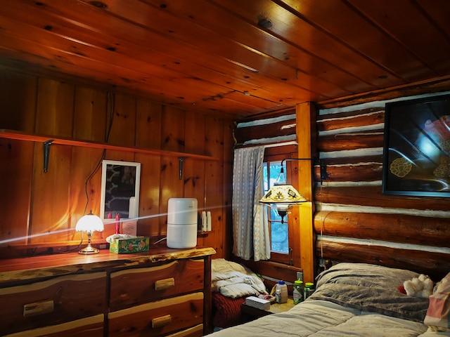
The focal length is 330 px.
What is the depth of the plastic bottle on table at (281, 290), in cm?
277.9
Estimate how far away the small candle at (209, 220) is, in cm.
320.7
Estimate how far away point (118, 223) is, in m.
2.646
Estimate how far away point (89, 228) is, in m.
2.338
